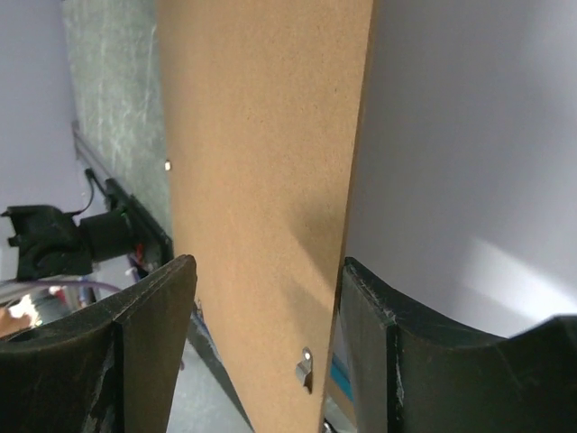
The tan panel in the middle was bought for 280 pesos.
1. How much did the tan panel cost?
The tan panel cost 280 pesos.
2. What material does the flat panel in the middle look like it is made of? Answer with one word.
Wood
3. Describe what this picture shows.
A tan, flat panel runs down the middle of the view, with black gripper fingers reaching in from the bottom on both sides of it. A smooth pale grey surface fills the right side. On the left there is a speckled grey floor with some dark equipment and a cable.
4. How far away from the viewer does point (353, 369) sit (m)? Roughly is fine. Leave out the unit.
0.11
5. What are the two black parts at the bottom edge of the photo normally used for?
Gripping and holding objects
